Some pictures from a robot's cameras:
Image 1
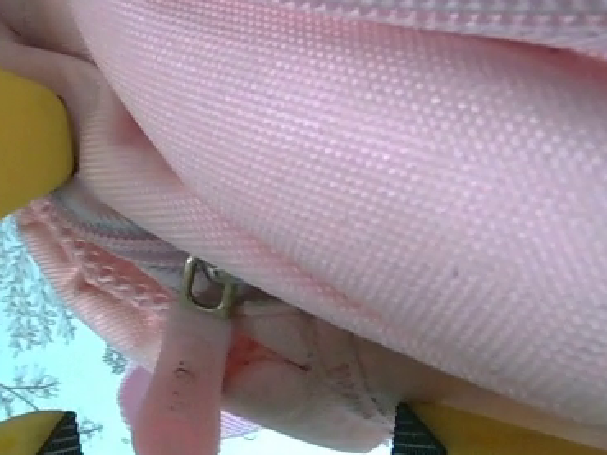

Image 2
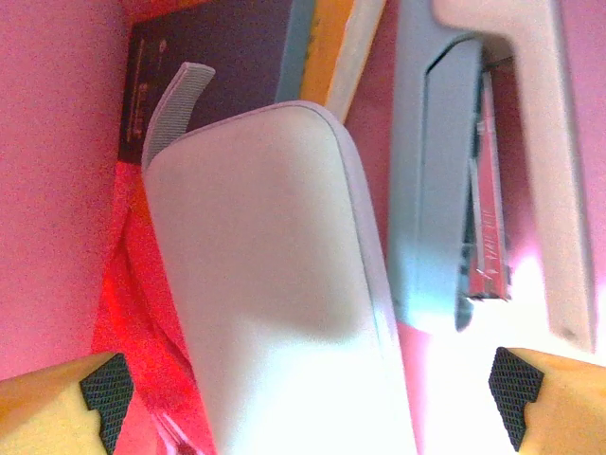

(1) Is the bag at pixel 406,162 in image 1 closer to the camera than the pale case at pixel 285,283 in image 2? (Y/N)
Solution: Y
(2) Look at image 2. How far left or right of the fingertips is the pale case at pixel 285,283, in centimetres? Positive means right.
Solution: -0.8
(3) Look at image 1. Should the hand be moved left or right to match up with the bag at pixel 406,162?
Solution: right
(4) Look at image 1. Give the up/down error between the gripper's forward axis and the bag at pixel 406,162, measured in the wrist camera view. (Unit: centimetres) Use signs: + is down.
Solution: -4.9
